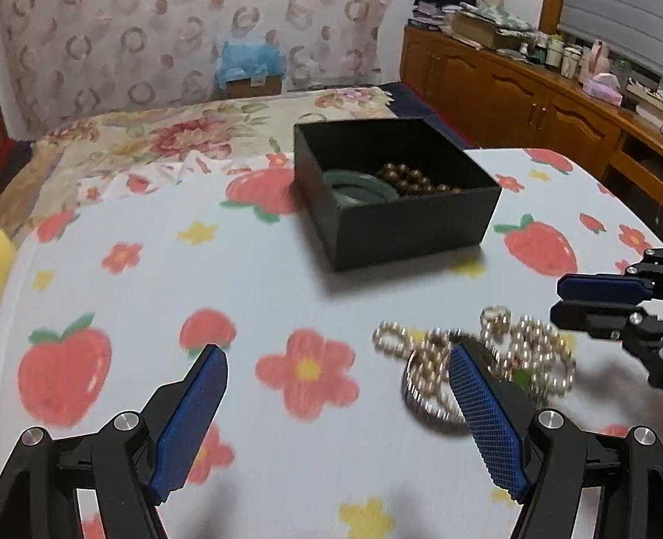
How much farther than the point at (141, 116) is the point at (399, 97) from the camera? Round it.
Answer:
9 in.
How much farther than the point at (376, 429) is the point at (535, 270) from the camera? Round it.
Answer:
3 in.
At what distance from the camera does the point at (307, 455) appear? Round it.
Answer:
6 in.
